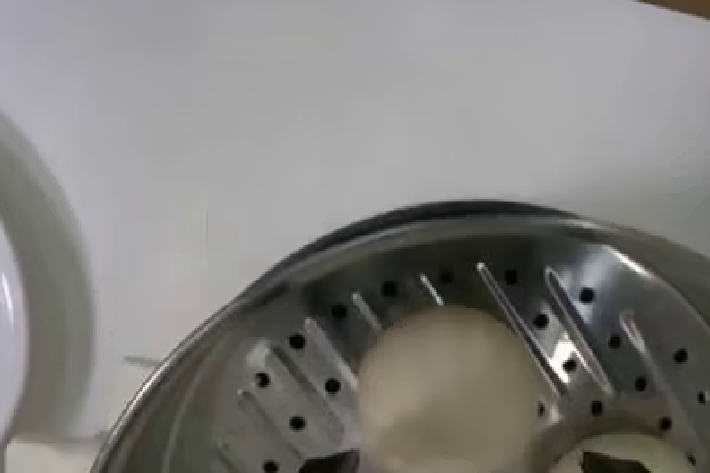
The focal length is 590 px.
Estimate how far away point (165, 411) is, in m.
0.225
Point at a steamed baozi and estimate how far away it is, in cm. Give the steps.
Pixel: (441, 396)
Opposite edges: (359, 400), (536, 400)
Size in the image = 536 - 359 = 177 px
Real size ≈ 6.9 cm
Depth = focal length * real size / size in the image = 590 * 6.9 / 177 = 23.0 cm
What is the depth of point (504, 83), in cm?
37.5
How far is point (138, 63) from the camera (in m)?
0.348
